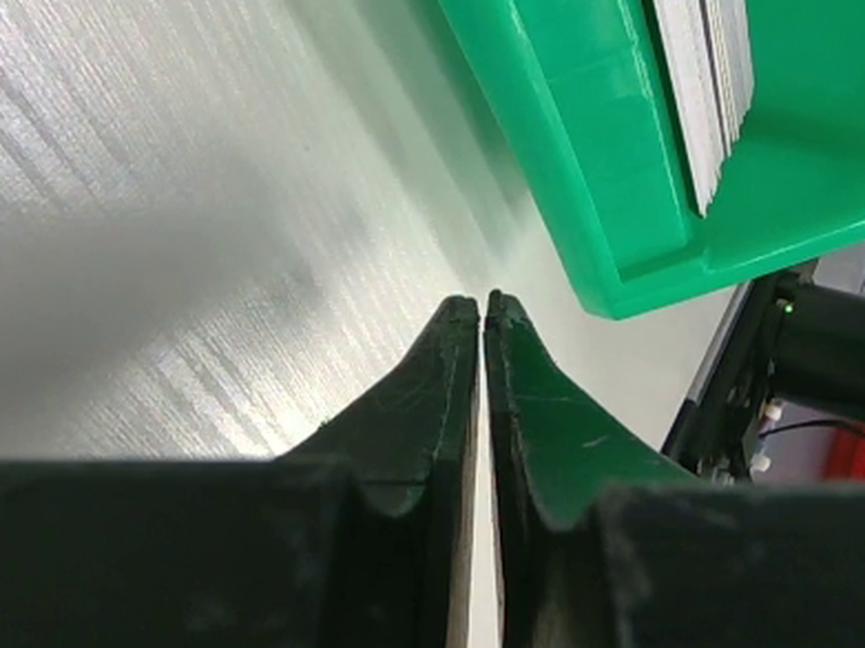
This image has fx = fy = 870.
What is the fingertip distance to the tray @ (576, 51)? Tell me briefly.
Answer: Distance from the claw tips to the tray @ (576, 51) is estimated at 1.9 inches.
